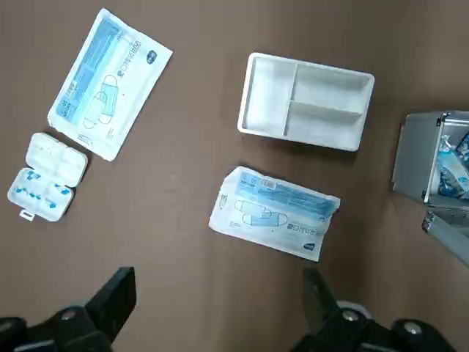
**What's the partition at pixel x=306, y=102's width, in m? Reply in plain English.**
The partition at pixel x=306, y=102 is roughly 0.146 meters across.

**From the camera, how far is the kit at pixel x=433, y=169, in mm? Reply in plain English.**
Measured from the camera, the kit at pixel x=433, y=169 is 466 millimeters away.

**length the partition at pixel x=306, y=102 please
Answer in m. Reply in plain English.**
The length of the partition at pixel x=306, y=102 is about 0.236 meters.

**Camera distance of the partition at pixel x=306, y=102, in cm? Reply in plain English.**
From where the picture was taken, the partition at pixel x=306, y=102 is about 54.9 centimeters away.

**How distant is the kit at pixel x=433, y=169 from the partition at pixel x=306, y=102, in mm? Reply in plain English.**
The real-world distance between the partition at pixel x=306, y=102 and the kit at pixel x=433, y=169 is approximately 246 millimeters.

